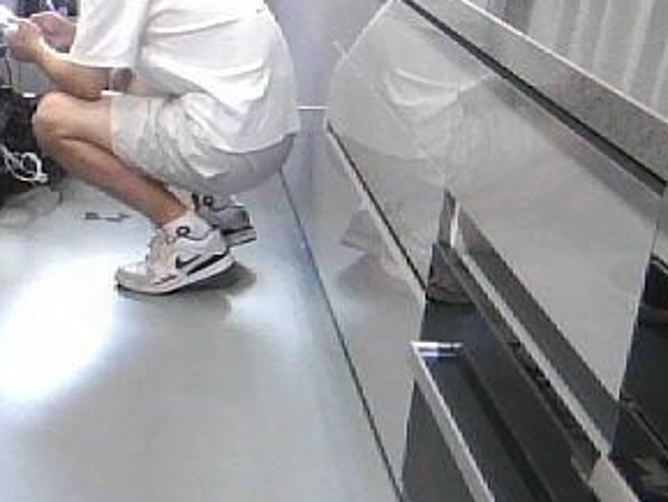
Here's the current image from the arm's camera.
Of the crouching person at 165,42 and the spot at pixel 218,500, which lies nearer to the camera?
the spot at pixel 218,500

Please identify which of the spot at pixel 636,167 and the spot at pixel 188,264 is nearest the camera.
the spot at pixel 636,167

Guess how far the spot at pixel 440,389 is from the lens. No need to be exact.
roughly 5 feet

Out of the spot at pixel 629,248 and the spot at pixel 320,410, which one is the farther away?
the spot at pixel 320,410

Looking at this photo, what's the depth of the spot at pixel 220,378? No need to be exact.
roughly 7 feet

How far are the spot at pixel 440,389 and the crouching person at 165,42 from each other? No need to be exact.
roughly 4 feet

